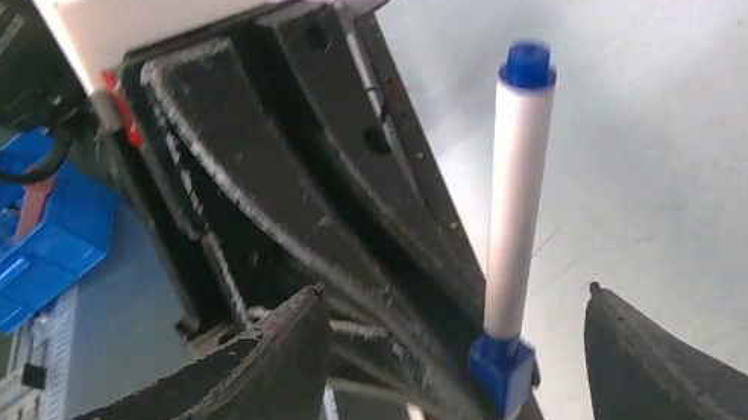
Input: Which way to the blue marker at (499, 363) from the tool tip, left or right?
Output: That's right.
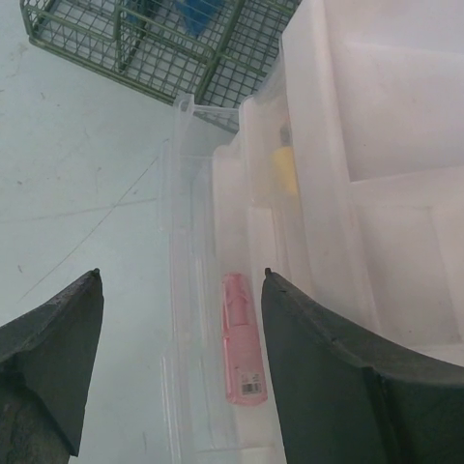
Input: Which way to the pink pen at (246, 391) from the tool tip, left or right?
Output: That's right.
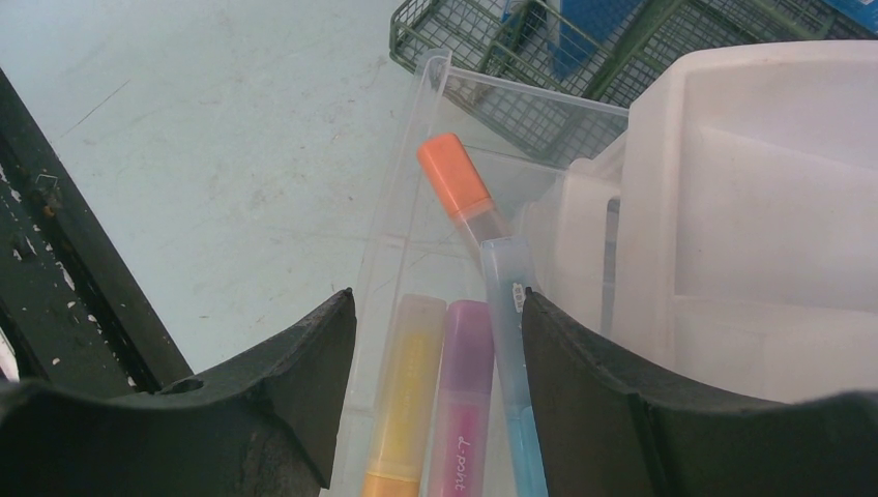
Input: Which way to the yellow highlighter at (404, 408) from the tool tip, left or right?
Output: That's left.
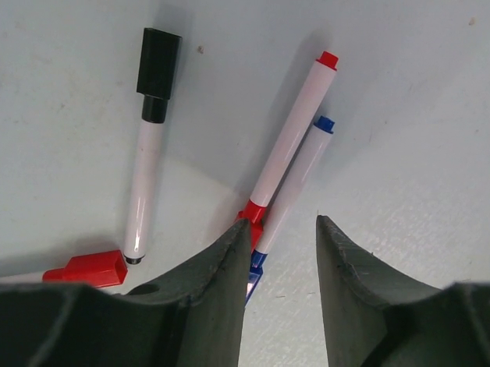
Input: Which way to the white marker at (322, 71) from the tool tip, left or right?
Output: That's right.
